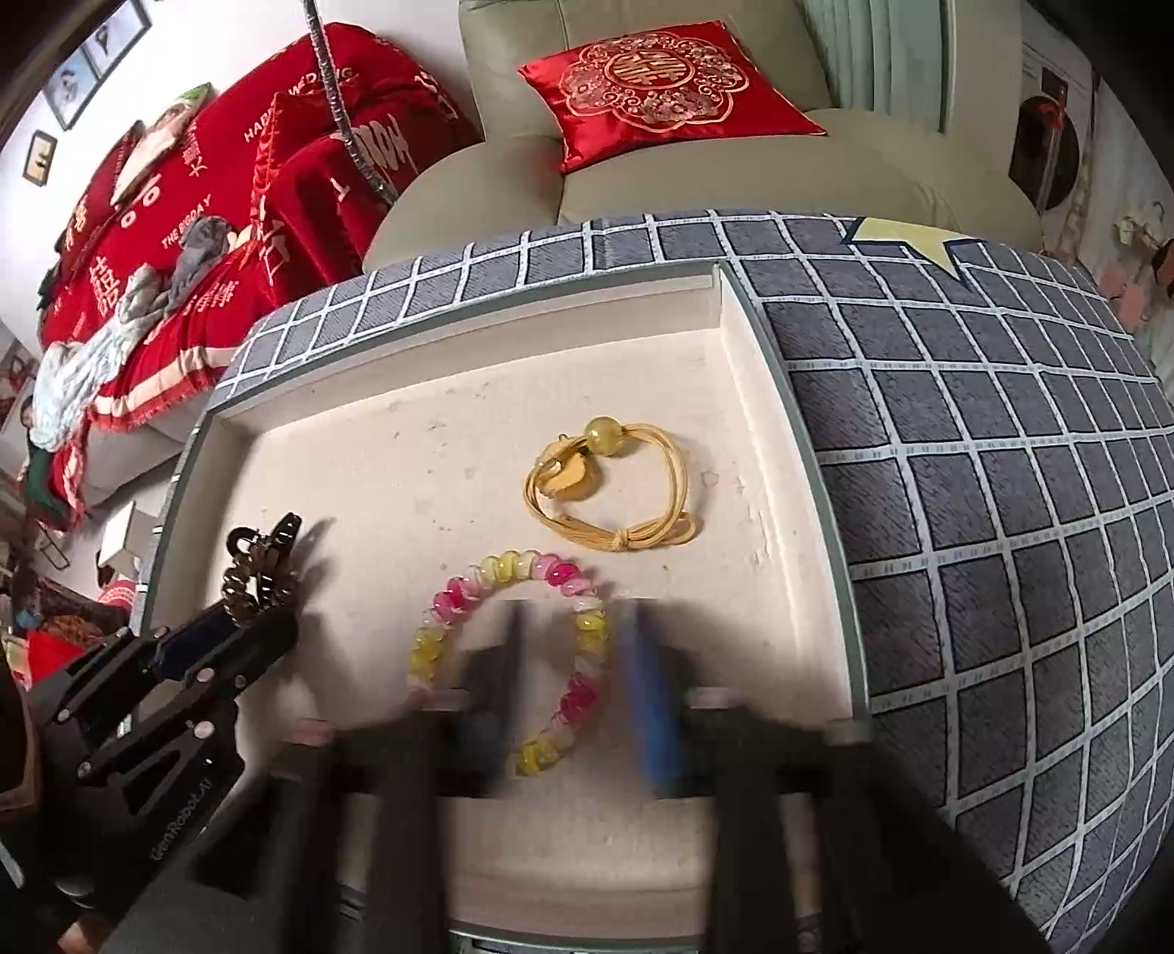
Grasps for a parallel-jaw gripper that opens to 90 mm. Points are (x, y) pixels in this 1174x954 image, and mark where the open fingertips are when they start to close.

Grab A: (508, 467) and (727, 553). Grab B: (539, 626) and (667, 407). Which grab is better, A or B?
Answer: A

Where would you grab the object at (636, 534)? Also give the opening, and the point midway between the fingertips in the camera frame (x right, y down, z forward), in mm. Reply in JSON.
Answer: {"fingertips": [[501, 524], [712, 457]], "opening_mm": 75, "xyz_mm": [11, -4, 150]}

